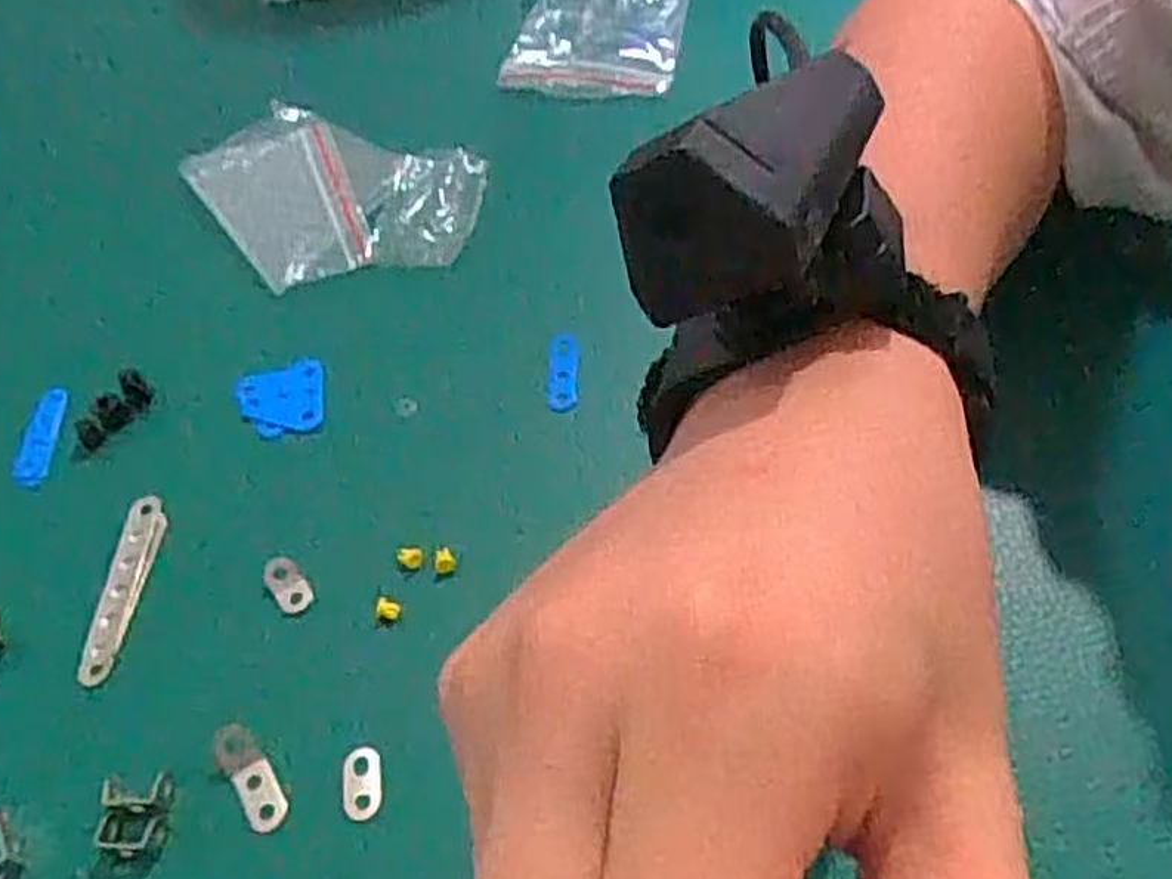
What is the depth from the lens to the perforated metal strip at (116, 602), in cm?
34.3
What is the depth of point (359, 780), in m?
0.296
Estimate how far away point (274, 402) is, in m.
0.380
